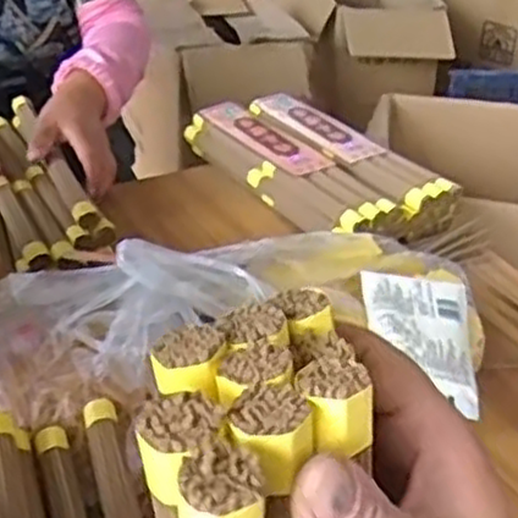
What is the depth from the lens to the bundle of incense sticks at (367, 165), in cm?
99.8
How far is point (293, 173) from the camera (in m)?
0.94
